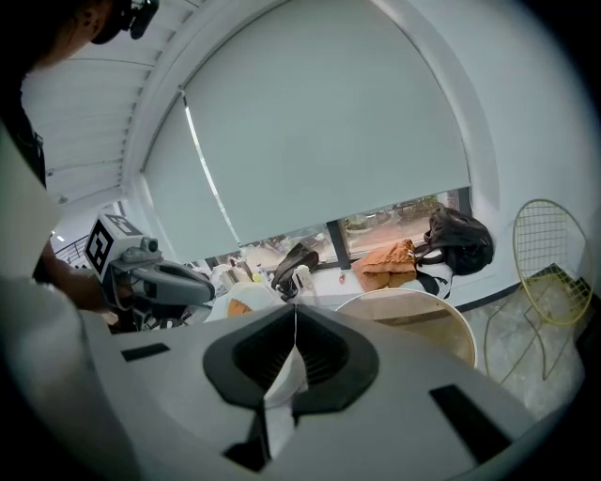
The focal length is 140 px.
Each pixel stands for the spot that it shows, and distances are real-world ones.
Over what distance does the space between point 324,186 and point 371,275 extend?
0.594 meters

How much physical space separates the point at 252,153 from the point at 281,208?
433 mm

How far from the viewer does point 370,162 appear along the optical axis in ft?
2.173

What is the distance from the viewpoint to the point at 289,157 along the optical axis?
805mm

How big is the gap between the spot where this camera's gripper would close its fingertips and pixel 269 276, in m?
1.224

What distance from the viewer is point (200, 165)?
1.082 m

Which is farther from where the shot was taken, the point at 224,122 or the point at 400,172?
the point at 224,122

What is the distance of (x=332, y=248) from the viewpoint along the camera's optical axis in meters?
1.242

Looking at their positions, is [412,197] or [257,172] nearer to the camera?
[412,197]

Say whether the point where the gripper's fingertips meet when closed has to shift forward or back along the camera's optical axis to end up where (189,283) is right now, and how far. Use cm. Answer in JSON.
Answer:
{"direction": "forward", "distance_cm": 4.2}

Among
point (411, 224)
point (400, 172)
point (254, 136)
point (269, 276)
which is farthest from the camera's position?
point (269, 276)

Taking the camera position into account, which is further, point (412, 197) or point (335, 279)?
point (335, 279)

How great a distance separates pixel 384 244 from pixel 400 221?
0.229 m

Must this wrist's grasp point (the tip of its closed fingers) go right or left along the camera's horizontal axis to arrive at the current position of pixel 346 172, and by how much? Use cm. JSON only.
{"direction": "right", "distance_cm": 27.4}

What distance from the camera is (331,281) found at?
0.962 metres

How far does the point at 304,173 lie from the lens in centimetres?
81.4

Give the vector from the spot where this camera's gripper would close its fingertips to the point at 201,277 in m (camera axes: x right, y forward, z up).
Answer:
(-0.133, 0.073, -0.007)

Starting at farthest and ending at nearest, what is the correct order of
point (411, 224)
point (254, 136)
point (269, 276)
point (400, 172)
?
point (269, 276)
point (411, 224)
point (254, 136)
point (400, 172)

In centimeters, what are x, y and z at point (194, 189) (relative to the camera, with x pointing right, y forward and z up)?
(-104.1, 122.2, 47.4)

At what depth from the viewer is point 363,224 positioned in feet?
3.691

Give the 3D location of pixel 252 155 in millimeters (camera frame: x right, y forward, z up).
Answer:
(-314, 881, 555)

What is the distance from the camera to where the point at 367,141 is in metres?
0.627

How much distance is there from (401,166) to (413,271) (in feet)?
1.801

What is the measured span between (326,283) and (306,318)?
939mm

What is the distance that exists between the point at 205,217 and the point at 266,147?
0.970m

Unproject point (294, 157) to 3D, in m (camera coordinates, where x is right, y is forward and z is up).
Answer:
(-0.021, 0.795, 0.475)

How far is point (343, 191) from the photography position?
0.774 m
